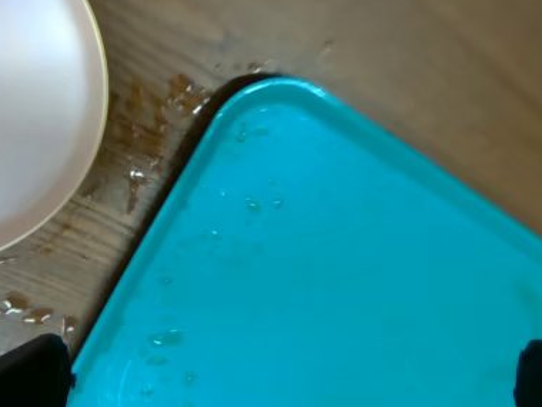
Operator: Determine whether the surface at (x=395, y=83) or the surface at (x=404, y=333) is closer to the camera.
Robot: the surface at (x=395, y=83)
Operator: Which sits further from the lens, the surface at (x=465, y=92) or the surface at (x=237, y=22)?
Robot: the surface at (x=465, y=92)
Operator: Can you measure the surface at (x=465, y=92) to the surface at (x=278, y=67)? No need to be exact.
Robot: 14 cm
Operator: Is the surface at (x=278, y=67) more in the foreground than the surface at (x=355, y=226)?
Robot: yes
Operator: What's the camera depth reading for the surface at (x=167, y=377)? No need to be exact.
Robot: 31 cm
